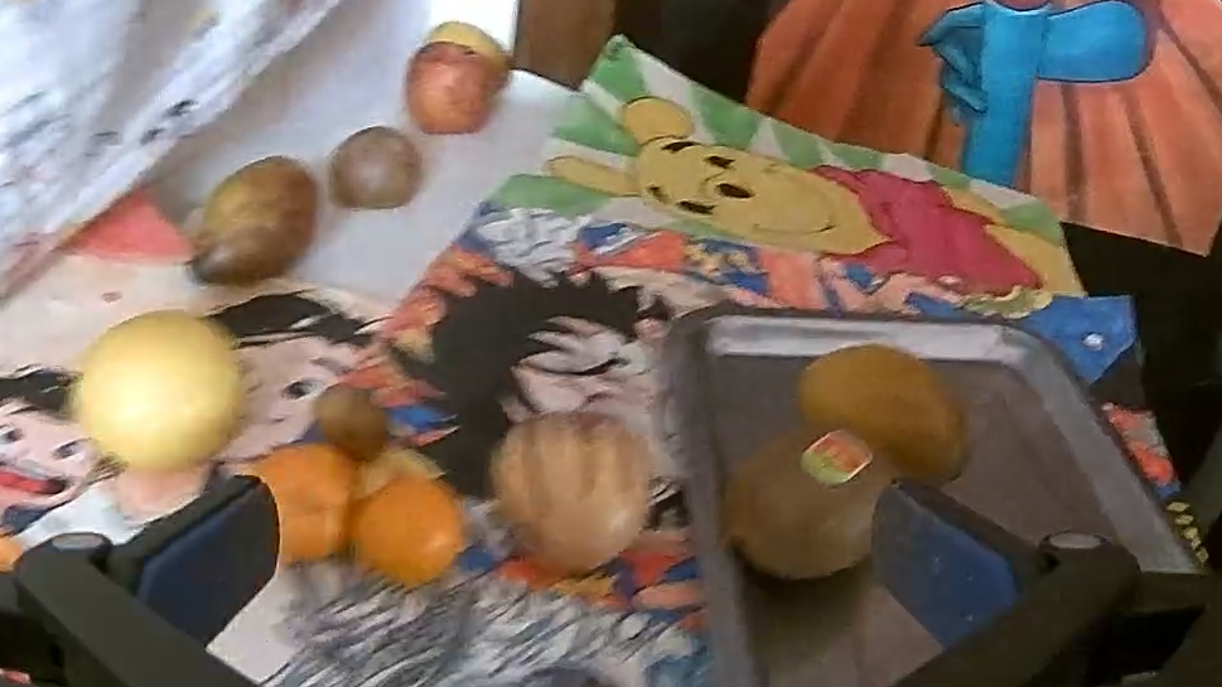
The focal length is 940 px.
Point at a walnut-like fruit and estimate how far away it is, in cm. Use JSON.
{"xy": [570, 489], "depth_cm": 27.3}
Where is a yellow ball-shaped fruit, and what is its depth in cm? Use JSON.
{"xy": [162, 404], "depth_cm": 27.7}
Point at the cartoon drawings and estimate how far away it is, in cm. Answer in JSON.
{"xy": [544, 266], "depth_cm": 47.6}
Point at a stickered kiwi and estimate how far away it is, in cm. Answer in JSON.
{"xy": [798, 504], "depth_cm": 28.2}
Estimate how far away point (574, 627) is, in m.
0.270
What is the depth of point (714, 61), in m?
0.908
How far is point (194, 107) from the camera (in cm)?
41.0
